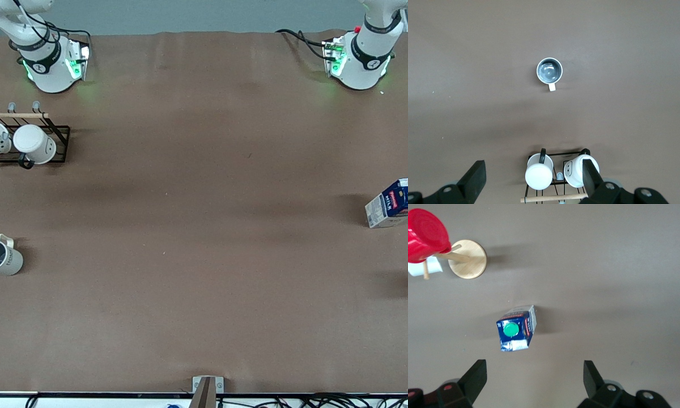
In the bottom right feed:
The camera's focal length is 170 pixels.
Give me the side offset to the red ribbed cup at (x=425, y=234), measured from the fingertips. left by 17.8 cm
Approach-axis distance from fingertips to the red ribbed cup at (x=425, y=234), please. around 10.8 cm
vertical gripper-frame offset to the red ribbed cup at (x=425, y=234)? up by 16.9 cm
